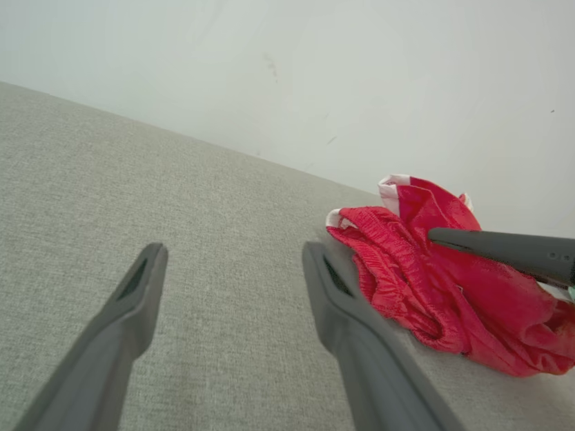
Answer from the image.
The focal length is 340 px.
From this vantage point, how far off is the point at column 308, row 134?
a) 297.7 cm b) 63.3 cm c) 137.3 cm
b
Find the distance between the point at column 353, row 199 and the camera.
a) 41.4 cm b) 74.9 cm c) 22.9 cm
a
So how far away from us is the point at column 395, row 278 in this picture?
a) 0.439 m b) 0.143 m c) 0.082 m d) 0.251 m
d
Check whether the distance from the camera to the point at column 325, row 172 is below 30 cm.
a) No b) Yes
a
